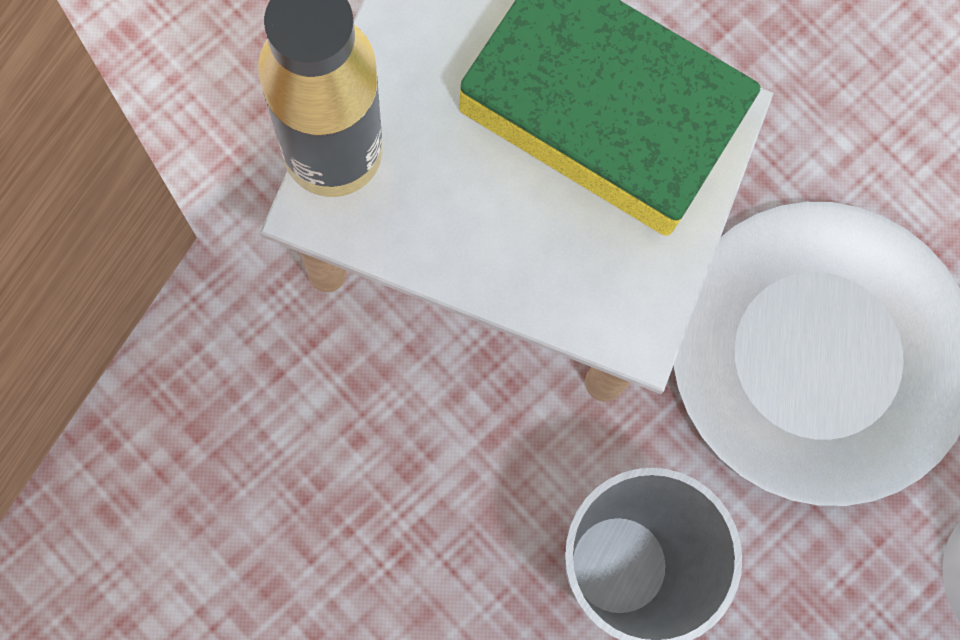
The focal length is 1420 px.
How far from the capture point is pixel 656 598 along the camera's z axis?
663 millimetres

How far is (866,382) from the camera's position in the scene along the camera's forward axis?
0.694 m

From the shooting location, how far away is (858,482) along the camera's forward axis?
26.52 inches

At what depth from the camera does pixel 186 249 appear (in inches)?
27.18

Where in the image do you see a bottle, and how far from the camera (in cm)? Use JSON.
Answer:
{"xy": [322, 94], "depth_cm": 49.8}

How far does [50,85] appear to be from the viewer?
45.5cm

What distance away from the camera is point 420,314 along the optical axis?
695mm

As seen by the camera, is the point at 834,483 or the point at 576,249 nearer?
the point at 576,249

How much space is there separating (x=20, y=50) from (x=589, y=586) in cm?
37.2

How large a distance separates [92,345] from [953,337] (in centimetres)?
41.0

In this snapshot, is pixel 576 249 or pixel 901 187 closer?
pixel 576 249

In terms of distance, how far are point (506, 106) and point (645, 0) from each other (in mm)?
187

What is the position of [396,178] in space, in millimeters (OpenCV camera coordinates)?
(-36, -61, 606)

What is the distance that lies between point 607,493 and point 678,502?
0.037 meters

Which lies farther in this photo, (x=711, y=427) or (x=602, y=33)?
(x=711, y=427)

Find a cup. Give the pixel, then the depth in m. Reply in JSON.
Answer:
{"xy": [653, 556], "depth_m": 0.672}

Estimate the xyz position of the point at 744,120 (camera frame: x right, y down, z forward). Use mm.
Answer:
(115, -87, 618)

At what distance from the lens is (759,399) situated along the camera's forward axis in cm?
69.0

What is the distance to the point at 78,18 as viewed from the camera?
71.9 cm
